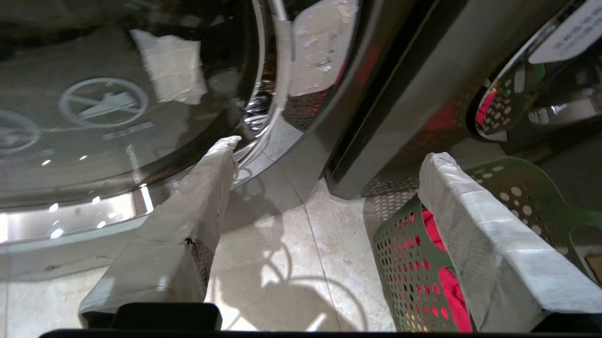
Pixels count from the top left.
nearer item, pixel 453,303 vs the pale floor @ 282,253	pixel 453,303
